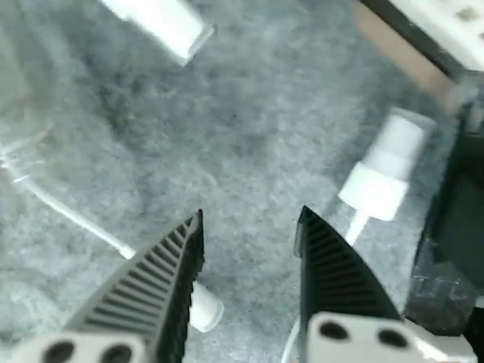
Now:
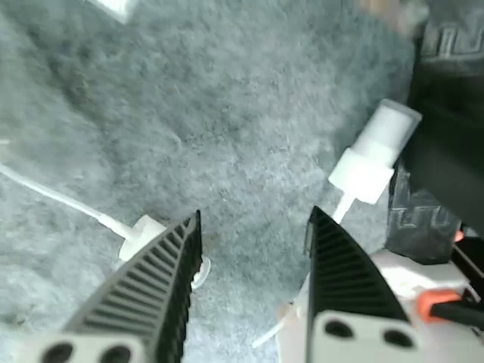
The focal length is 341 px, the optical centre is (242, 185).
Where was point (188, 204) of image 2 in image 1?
[210, 243]
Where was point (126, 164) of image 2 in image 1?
[156, 197]
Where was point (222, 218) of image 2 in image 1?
[242, 263]
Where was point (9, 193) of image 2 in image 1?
[32, 210]
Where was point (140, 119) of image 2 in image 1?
[178, 156]
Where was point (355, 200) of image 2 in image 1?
moved
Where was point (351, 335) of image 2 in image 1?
on the gripper
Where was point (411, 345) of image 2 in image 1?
on the gripper
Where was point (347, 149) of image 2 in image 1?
moved
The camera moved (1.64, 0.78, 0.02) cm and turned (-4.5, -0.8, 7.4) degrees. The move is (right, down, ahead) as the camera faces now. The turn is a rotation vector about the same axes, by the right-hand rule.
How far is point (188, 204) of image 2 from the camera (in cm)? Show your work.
Same point in image 1: (210, 243)
Lens distortion: small
With the camera's turn undone = (210, 243) rotated by (4.5, 0.8, -7.4) degrees = (221, 219)
Shift in x = 221 - 188 = 33 px
Pixels from centre = 221 - 242 = -21 px
Depth = (focal length × move right - pixels from centre × move ahead) / shift = (341 × 1.64 - (-21) × 0.02) / 33 = (559.24 - (-0.42)) / 33 = 559.66 / 33 = 17.0 cm
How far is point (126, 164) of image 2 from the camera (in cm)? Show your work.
Same point in image 1: (156, 197)
Lens distortion: small
With the camera's turn undone = (156, 197) rotated by (4.5, 0.8, -7.4) degrees = (162, 181)
Shift in x = 162 - 126 = 36 px
Pixels from centre = 162 - 242 = -80 px
Depth = (focal length × move right - pixels from centre × move ahead) / shift = (341 × 1.64 - (-80) × 0.02) / 36 = (559.24 - (-1.6)) / 36 = 560.84 / 36 = 15.6 cm
